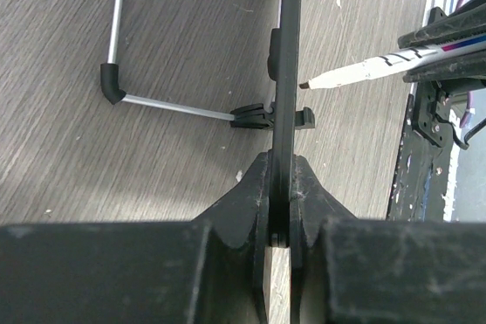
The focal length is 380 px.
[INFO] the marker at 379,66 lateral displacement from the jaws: Right by 4.7 centimetres
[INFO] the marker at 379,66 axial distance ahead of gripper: 5.1 centimetres
